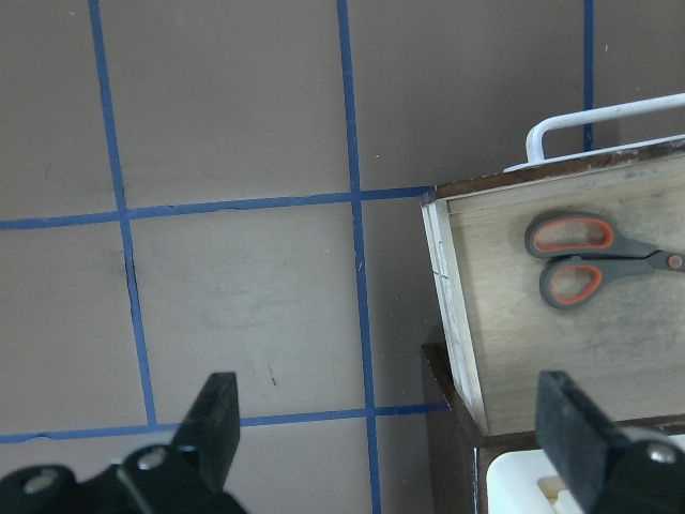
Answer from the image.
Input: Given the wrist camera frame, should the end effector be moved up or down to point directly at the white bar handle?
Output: up
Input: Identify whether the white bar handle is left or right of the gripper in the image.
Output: right
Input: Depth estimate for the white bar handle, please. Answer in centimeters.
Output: 36.9
